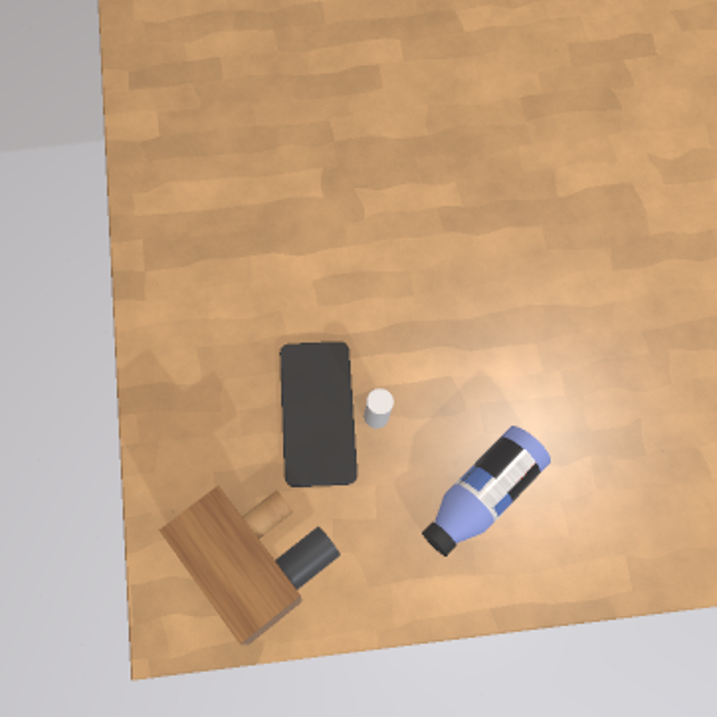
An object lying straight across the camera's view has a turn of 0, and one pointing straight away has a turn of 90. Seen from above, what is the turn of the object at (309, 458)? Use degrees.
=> 86 degrees
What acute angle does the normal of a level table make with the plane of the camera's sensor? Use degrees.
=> 71 degrees
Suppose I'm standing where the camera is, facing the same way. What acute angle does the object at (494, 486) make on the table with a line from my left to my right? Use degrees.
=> 46 degrees
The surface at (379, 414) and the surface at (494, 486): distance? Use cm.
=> 12 centimeters
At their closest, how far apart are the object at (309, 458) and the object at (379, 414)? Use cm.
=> 1 centimeter
